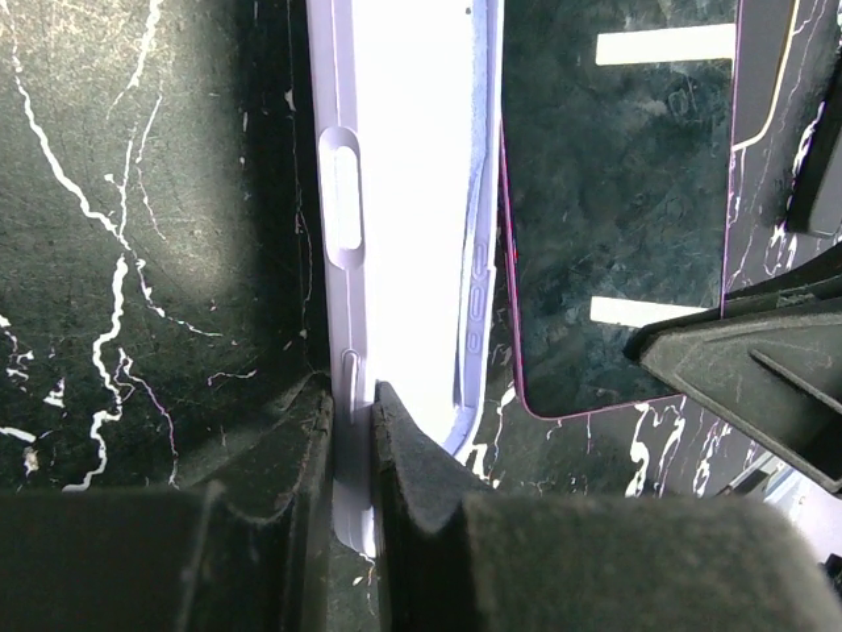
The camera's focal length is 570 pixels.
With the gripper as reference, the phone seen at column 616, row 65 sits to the right.
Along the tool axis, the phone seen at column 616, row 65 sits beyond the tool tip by 75 mm.
